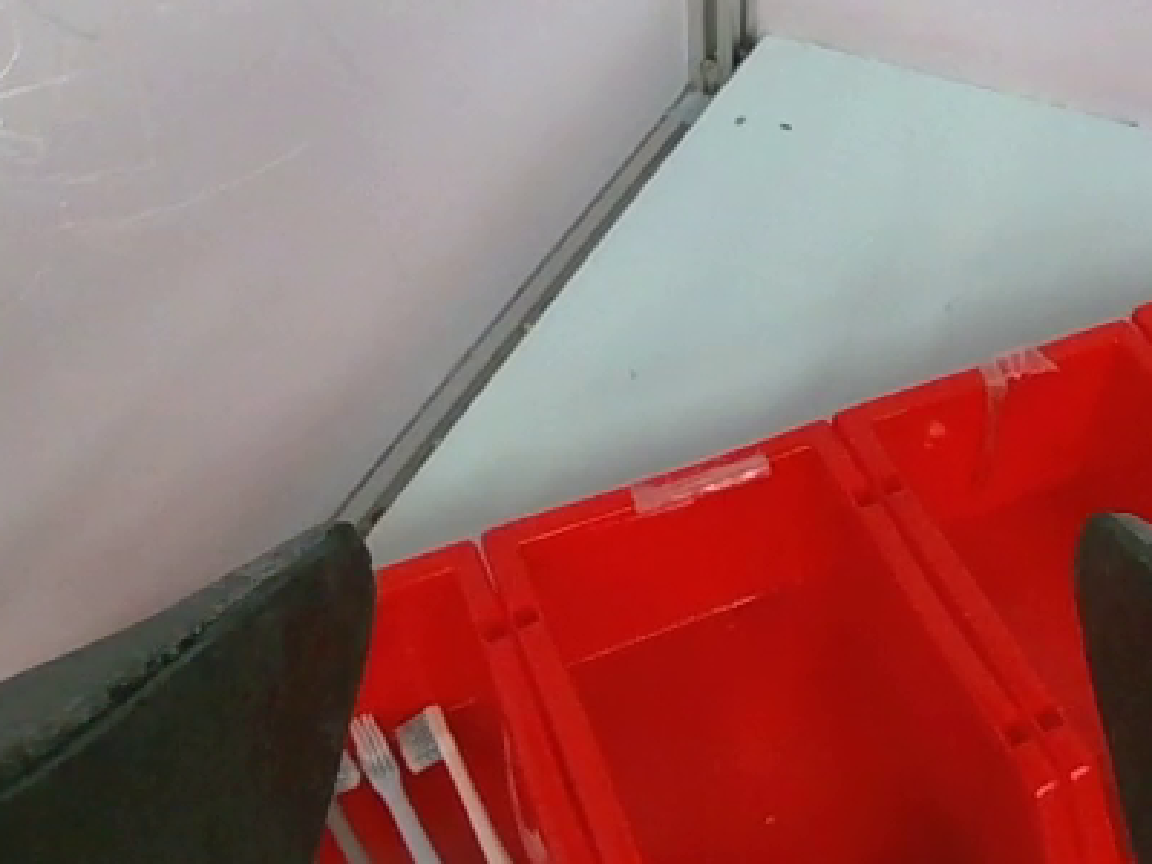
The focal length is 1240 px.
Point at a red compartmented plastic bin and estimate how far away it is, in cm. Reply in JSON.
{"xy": [802, 753], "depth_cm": 41.2}
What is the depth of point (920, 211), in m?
0.614
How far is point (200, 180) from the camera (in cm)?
40.9
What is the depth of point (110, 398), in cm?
40.4
